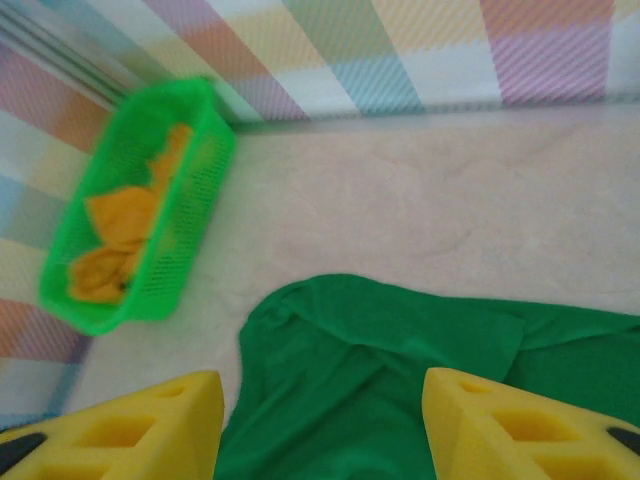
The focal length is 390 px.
does the point at (639, 248) sit closer to the lens than the point at (281, 59) does
yes

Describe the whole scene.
A green cloth lies on a pale surface in front of yellow gripper fingers. To the left, a bright green plastic basket holds some orange-yellow fabric. Checked material in pastel colours runs along the back and left side.

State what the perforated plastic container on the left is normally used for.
Holding or storing small items

The point at (70, 157) or the point at (426, 141): which one is farther away from the camera? Use a full sentence.
When the point at (70, 157) and the point at (426, 141) are compared by camera distance, the farther is the point at (70, 157).

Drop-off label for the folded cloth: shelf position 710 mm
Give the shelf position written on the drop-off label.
710 mm

How far is the basket at (120, 230) from me, looking through this camera? Use a full sentence.
Looking through the camera, the basket at (120, 230) is about 60.9 cm away.

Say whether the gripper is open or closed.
Open

